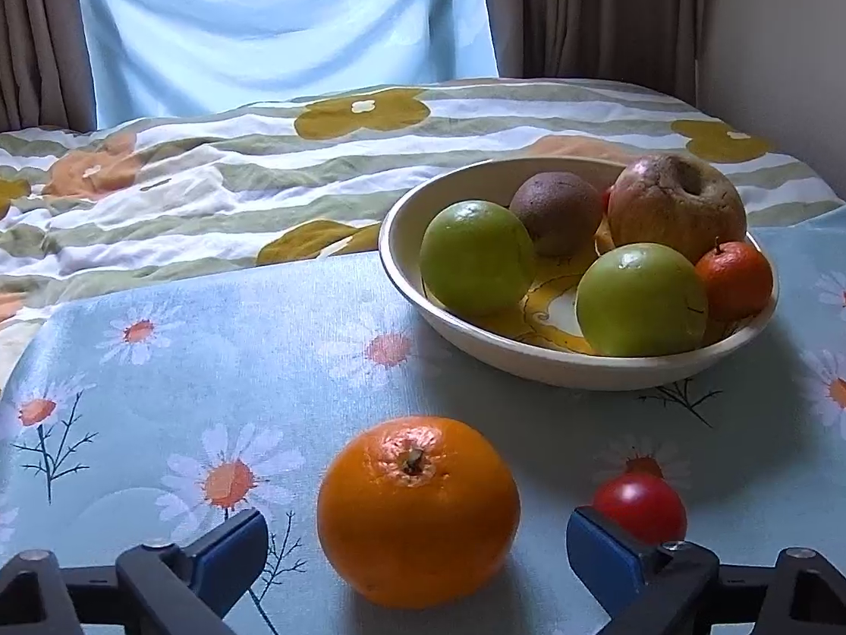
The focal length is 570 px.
Question: Quick check: is the large orange at pixel (419, 509) less than 6 inches wide?
Answer: Yes

Question: Should the cream bowl at pixel (579, 364) go left or right if it is to be horizontally centred in this photo?
Answer: left

Question: The cream bowl at pixel (579, 364) is where the large orange at pixel (419, 509) has to end up. Which way does it move, left or right?
Answer: right

Question: in the image, relative to the large orange at pixel (419, 509), is the red tomato at pixel (641, 507) left or right?
Answer: right

Question: To land on the red tomato at pixel (641, 507), should the cream bowl at pixel (579, 364) move up or down on screen?
Answer: down

Question: which way does the large orange at pixel (419, 509) move in the image to get to the cream bowl at pixel (579, 364), up or down?
Answer: up

